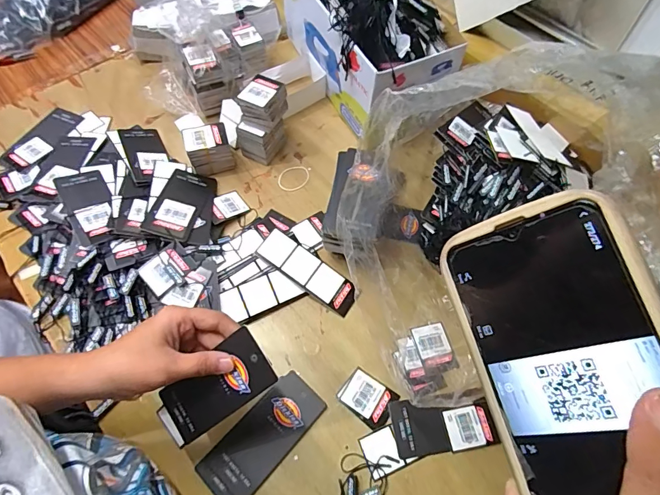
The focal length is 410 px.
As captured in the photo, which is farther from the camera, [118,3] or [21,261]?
[118,3]

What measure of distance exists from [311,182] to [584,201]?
15.49 inches

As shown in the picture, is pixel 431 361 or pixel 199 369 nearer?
pixel 199 369

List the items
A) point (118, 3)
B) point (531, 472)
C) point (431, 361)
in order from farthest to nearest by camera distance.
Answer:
point (118, 3), point (431, 361), point (531, 472)

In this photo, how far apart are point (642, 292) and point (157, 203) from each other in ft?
1.471

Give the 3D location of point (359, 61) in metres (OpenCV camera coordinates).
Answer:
(0.035, -0.217, 0.468)

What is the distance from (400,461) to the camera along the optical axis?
15.53 inches

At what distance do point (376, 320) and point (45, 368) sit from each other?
29.7cm

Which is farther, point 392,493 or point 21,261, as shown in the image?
point 21,261

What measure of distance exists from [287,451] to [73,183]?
37.9cm

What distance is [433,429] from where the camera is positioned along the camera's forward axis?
40.8 cm

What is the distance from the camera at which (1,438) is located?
228 millimetres

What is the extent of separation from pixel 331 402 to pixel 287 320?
0.308 ft

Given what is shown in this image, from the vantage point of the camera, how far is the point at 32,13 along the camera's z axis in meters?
0.618

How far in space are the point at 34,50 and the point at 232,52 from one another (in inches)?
12.71

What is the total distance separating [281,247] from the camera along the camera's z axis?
462 millimetres

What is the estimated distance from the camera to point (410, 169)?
0.542 m

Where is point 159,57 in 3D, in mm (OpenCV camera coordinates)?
(-255, -285, 610)

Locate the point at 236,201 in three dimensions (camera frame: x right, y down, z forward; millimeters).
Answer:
(-115, -58, 513)

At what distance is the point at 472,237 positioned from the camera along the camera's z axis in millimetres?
200

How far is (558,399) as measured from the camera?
0.180 meters

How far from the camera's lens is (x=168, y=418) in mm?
359

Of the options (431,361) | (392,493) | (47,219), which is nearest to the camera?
(392,493)
